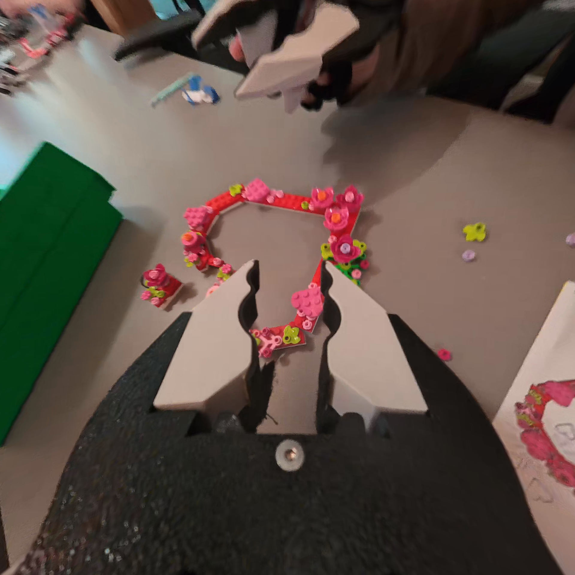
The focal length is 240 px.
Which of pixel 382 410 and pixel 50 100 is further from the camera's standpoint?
pixel 50 100

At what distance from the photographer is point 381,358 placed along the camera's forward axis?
7.5 centimetres

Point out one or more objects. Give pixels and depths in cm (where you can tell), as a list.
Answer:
- lime leaf [474, 231]: 19.4 cm
- pink flower [158, 281]: 22.3 cm
- instruction sheet [544, 404]: 14.6 cm
- pink stud [444, 354]
- lilac stud [468, 255]: 19.1 cm
- green bin [46, 249]: 23.6 cm

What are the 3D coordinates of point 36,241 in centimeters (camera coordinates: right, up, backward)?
(-23.7, 4.3, -22.7)

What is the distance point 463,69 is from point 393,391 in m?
0.416

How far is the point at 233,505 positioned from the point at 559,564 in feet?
0.626

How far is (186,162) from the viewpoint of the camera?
0.333 m

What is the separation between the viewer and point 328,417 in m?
0.170

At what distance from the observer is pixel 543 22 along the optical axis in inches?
11.71

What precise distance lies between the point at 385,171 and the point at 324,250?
0.384ft

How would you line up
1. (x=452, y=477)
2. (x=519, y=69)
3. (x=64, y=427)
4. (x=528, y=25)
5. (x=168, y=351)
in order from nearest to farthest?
(x=452, y=477) < (x=168, y=351) < (x=64, y=427) < (x=519, y=69) < (x=528, y=25)

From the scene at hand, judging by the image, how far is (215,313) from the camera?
0.093 m

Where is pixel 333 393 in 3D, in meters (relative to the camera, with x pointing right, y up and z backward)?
(0.014, -0.032, -0.072)

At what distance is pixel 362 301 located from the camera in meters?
0.100

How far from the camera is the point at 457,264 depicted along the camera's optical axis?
19.2cm

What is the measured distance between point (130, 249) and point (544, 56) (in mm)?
536

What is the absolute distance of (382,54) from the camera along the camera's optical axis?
22.5cm

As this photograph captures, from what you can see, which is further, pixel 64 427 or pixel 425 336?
pixel 64 427
